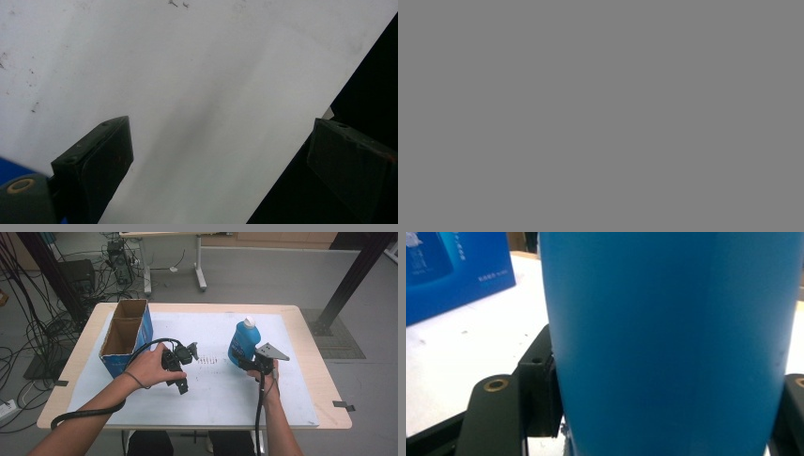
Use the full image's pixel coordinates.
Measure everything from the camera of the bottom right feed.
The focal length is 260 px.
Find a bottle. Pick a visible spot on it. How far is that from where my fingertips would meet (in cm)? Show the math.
Where the fingertips would meet: pixel (633, 337), depth ≈ 11.2 cm
Bottle: pixel (677, 316), depth ≈ 4.5 cm
Ahead = object depth - fingertip depth = 4.5 - 11.2 = -6.7 cm
Right of the fingertips ≈ 0.2 cm
Down from the fingertips ≈ -0.7 cm
Straight-line distance = sqrt(ahead^2 + right^2 + down^2) = sqrt((-6.7)^2 + 0.2^2 + (-0.7)^2) = 6.7 cm
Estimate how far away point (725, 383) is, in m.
0.051
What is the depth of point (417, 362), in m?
0.286
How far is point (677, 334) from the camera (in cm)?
4.7
